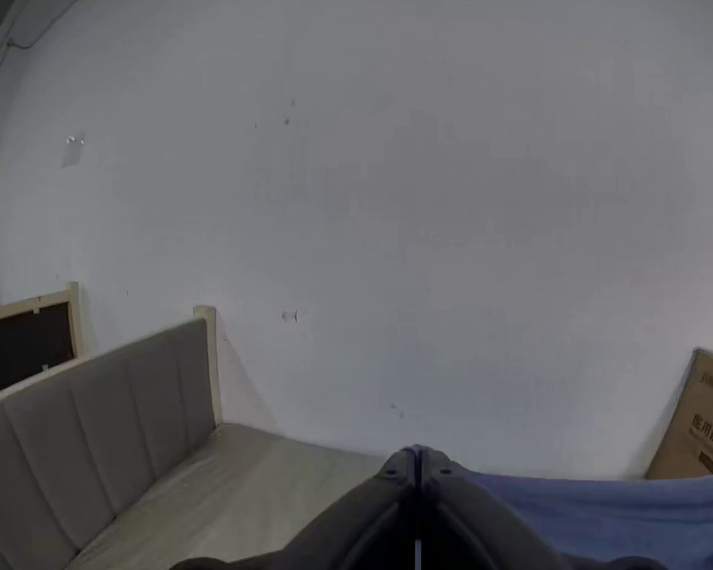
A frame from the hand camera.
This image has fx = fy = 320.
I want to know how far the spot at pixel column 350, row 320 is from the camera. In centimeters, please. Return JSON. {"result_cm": 82.8}
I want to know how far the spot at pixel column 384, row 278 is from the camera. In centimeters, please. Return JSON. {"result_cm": 79.5}
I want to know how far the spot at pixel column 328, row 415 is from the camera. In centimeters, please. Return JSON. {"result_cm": 87.3}
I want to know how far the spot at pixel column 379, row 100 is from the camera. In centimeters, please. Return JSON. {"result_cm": 75.5}
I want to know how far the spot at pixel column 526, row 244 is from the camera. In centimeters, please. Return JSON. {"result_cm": 69.7}
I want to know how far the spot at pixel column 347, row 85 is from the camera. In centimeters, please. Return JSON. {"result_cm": 77.2}
